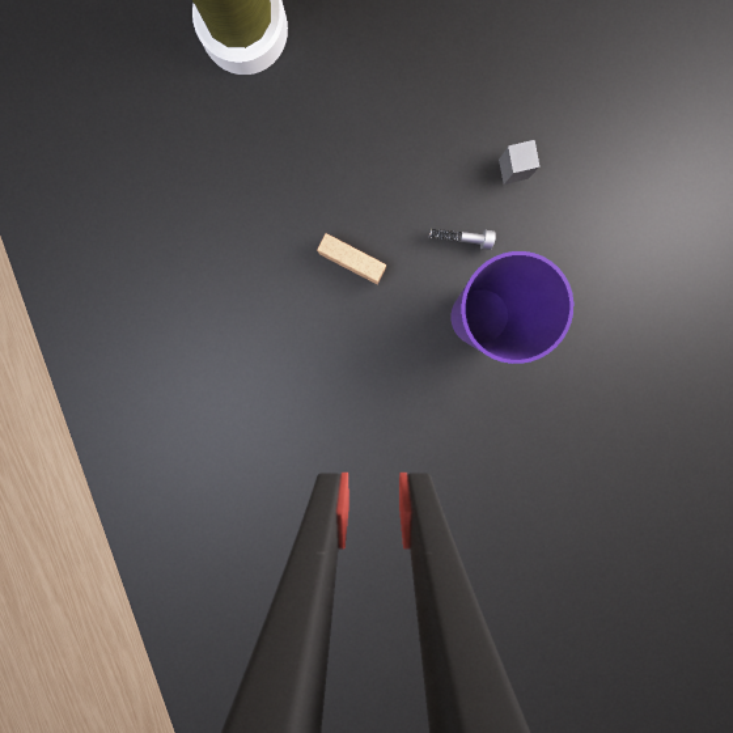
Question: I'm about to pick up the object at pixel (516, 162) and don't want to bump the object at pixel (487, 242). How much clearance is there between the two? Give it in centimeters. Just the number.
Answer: 5

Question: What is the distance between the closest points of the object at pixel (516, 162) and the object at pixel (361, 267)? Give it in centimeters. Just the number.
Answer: 15

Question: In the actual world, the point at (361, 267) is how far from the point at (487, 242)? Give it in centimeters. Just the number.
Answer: 13

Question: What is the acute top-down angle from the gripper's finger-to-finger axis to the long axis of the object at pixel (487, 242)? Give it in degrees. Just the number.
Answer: 8

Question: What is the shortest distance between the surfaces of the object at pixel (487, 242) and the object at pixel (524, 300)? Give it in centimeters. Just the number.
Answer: 4

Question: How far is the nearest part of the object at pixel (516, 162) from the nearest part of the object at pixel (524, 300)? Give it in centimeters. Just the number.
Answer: 10

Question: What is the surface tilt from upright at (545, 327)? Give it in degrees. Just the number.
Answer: 8

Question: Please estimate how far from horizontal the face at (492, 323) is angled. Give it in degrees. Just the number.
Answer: 0

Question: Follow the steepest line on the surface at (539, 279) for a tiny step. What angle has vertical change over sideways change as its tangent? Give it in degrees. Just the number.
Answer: 82

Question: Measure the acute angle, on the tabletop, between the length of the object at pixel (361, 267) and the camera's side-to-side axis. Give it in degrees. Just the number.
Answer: 27

